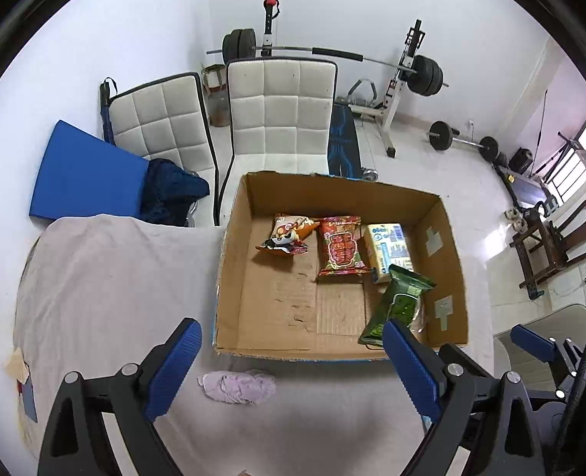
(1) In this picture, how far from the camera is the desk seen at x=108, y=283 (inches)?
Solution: 13.2 in
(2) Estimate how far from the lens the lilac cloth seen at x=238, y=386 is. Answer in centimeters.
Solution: 28.4 cm
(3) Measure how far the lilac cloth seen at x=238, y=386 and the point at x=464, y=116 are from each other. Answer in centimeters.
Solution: 263.3 cm
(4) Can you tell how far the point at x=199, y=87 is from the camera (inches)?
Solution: 25.1 in
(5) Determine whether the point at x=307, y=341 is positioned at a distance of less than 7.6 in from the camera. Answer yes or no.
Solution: no
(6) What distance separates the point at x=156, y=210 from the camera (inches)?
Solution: 27.6 in
